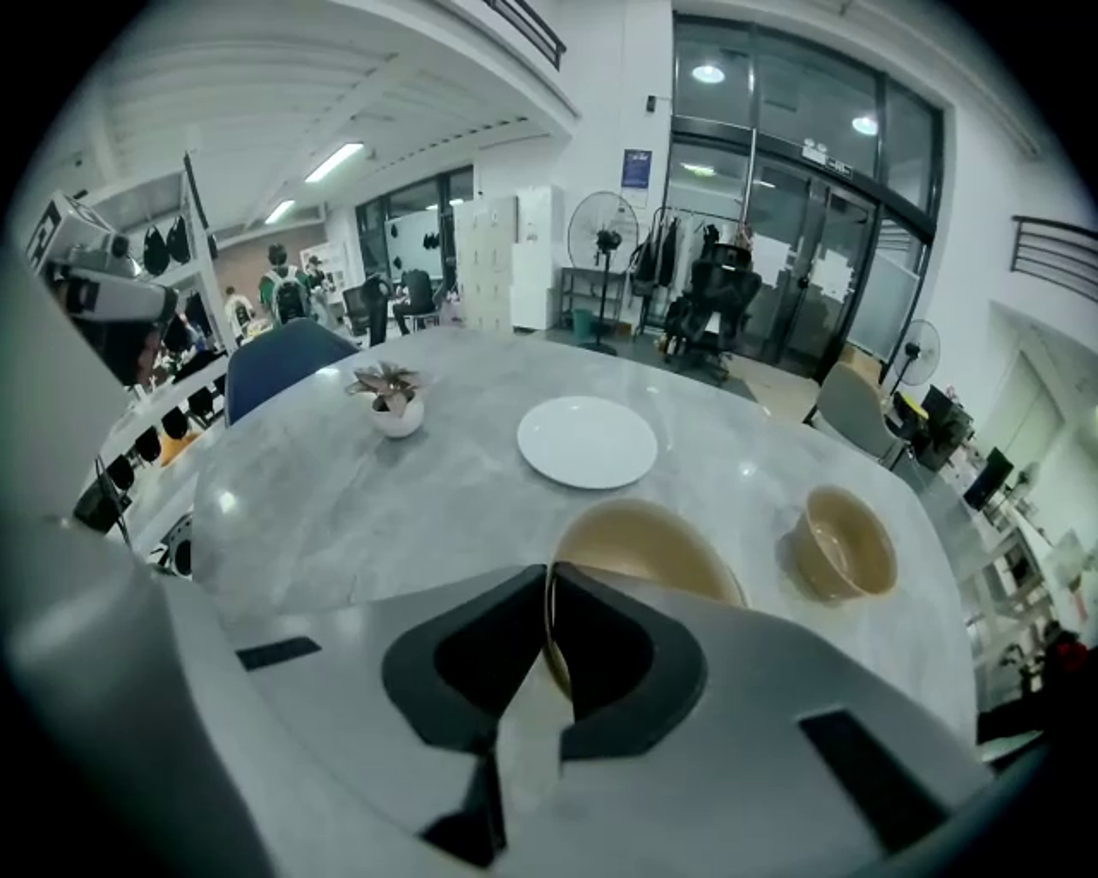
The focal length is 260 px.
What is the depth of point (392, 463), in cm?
25.5
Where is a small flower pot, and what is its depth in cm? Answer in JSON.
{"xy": [395, 408], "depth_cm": 23.4}
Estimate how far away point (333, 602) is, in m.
0.141
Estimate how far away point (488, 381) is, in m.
0.398
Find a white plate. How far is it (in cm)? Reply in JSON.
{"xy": [587, 441], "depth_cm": 28.4}
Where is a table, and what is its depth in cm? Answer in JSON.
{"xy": [342, 498], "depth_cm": 21.5}
